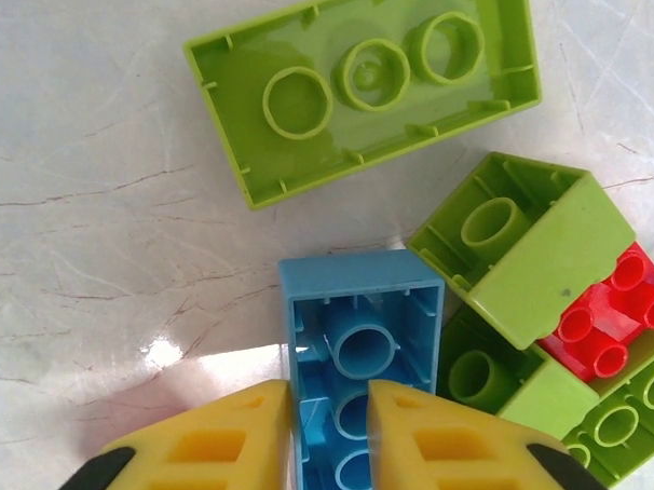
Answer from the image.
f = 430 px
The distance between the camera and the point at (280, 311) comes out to 10.5cm.
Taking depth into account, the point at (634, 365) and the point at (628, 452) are 3.0cm apart.
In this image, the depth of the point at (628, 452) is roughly 11.5cm.
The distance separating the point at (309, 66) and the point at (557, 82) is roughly 6.1cm.
